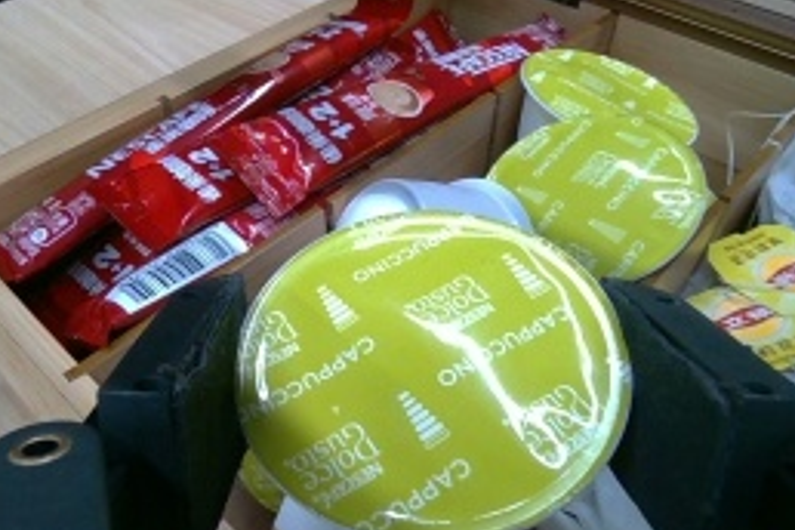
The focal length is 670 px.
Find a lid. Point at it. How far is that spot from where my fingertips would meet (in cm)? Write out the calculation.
Where the fingertips would meet: pixel (418, 343), depth ≈ 11.2 cm
Lid: pixel (436, 368), depth ≈ 7.9 cm
Ahead = object depth − fingertip depth = 7.9 − 11.2 = -3.3 cm
Right of the fingertips ≈ -0.1 cm
Down from the fingertips ≈ 0.1 cm
Straight-line distance = √(ahead² + right² + down²) = √((-3.3)² + (-0.1)² + 0.1²) = 3.3 cm
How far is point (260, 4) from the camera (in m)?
0.392
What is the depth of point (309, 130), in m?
0.170
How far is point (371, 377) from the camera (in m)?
0.079
